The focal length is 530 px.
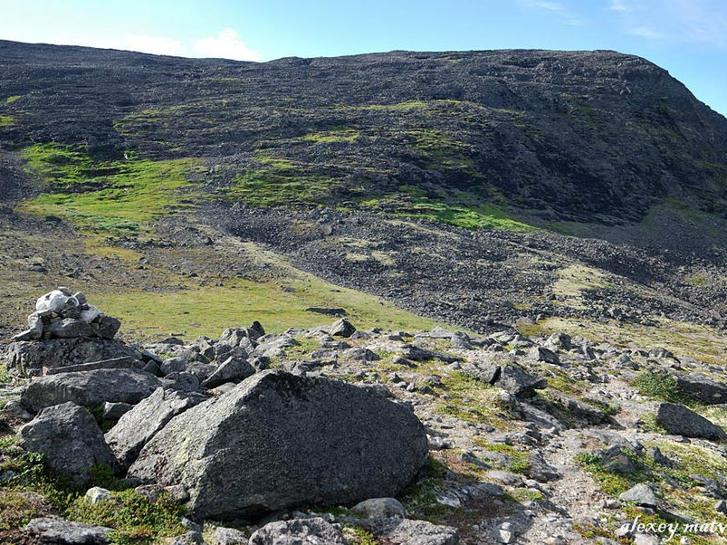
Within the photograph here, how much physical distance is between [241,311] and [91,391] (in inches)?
1323

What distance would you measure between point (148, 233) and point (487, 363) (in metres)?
64.8

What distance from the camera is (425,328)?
48118mm

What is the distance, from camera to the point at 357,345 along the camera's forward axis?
2604 centimetres

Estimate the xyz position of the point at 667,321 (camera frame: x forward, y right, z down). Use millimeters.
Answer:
(63382, 36133, 5875)

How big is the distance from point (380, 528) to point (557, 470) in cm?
663

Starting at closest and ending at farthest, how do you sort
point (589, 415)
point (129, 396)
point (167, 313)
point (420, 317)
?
point (129, 396), point (589, 415), point (167, 313), point (420, 317)

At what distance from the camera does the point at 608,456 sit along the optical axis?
14.0m

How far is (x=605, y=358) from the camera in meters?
31.3

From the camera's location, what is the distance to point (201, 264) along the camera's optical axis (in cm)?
6319

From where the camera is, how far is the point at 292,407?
34.4 feet

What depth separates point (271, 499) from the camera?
31.0ft

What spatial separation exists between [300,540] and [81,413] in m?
5.14

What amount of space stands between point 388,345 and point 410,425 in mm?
13362

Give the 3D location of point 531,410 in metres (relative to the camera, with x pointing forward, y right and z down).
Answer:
(18.46, 5.84, 4.79)

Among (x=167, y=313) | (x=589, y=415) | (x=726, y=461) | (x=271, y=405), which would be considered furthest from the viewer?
(x=167, y=313)

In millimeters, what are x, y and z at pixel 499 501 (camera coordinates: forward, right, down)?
(11520, 2939, 4975)

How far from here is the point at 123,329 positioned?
36964 mm

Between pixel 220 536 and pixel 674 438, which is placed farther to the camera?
pixel 674 438

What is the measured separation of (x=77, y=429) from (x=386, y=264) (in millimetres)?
60074

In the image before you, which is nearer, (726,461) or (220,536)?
(220,536)

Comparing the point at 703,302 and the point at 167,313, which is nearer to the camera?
the point at 167,313

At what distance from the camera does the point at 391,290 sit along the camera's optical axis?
207 feet
